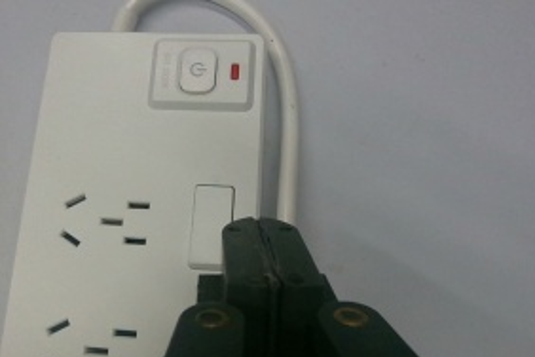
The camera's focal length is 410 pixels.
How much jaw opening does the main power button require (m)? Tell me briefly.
Around 0.013 m across.
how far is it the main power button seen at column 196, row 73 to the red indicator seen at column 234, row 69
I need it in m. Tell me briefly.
Just about 0.014 m.
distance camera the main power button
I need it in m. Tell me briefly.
The camera is 0.151 m from the main power button.
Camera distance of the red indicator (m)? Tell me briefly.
Around 0.151 m.
